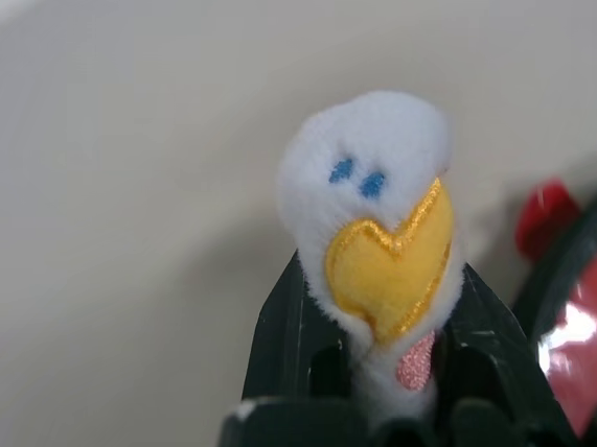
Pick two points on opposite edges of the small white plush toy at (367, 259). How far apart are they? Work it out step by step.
Real span ≈ 2.7 cm
Edge pixels: (302, 267), (460, 250)
Apparent span = √((460 − 302)² + (267 − 250)²) = 159 px
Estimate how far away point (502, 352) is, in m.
0.062
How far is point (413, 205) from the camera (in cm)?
6.4
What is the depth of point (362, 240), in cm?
6.1
